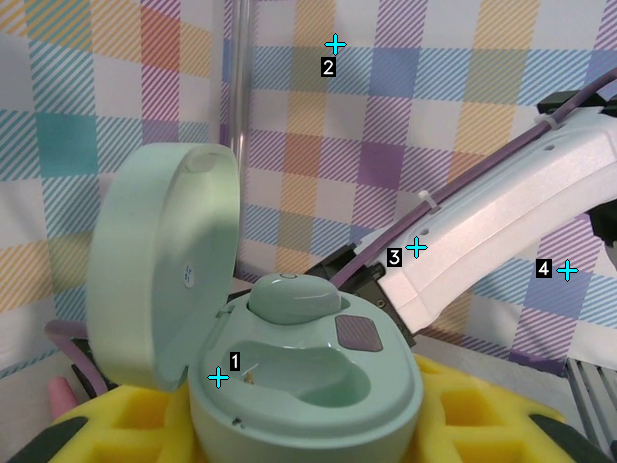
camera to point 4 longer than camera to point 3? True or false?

true

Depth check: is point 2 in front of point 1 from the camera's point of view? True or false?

false

